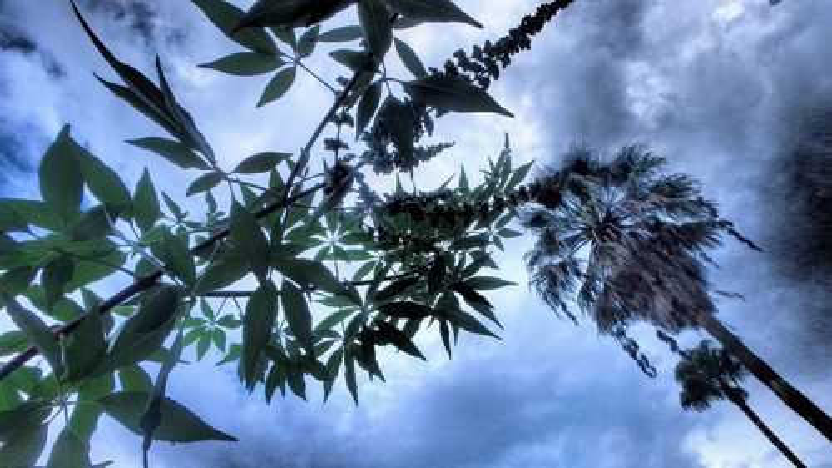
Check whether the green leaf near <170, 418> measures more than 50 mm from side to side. no
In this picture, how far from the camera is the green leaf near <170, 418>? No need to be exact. 317 mm
